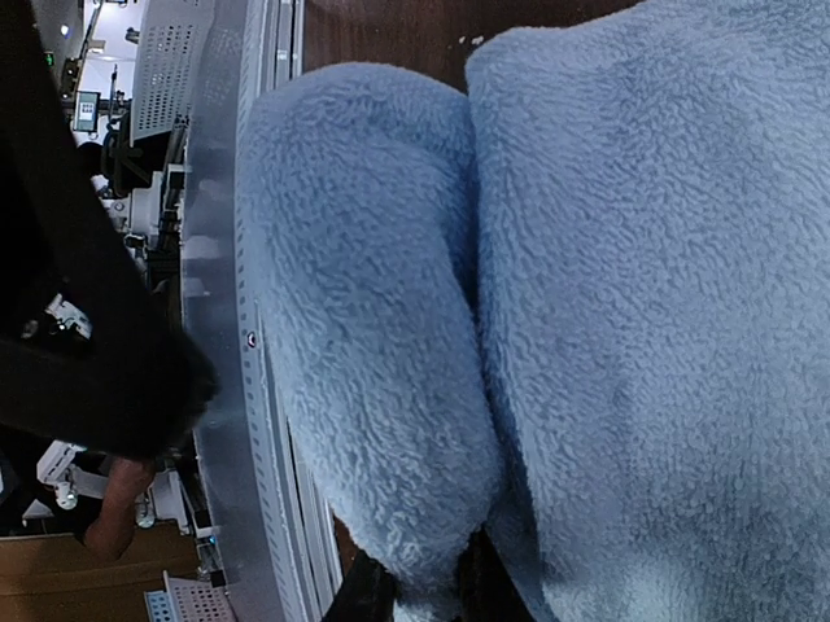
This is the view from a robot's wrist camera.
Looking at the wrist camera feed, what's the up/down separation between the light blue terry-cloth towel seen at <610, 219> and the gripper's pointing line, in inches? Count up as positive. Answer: 3
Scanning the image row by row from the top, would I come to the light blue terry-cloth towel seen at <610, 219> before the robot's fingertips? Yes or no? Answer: Yes
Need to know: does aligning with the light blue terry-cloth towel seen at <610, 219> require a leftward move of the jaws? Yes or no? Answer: No
